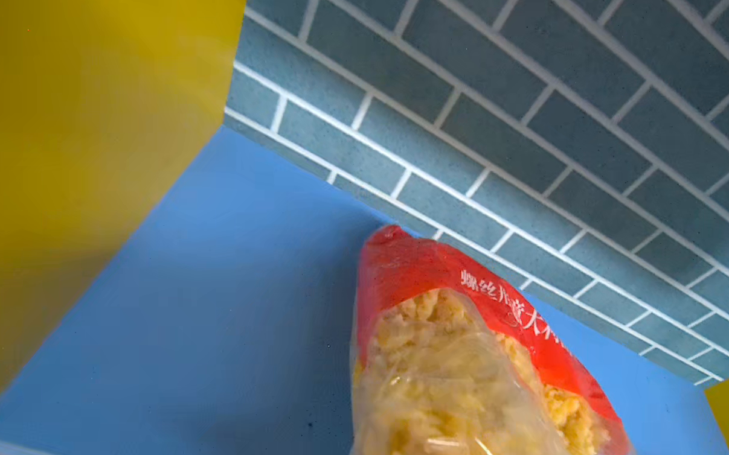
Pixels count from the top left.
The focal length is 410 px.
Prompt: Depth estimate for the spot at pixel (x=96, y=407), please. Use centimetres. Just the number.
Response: 15.7

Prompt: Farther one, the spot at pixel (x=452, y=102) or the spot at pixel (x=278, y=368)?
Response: spot at pixel (x=452, y=102)

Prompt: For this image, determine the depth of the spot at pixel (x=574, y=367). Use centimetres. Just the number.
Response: 16.5

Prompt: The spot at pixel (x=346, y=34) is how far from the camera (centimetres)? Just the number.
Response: 33.8

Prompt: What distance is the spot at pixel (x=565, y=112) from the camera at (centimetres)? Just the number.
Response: 34.1

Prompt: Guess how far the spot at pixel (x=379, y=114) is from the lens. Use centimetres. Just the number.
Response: 37.1

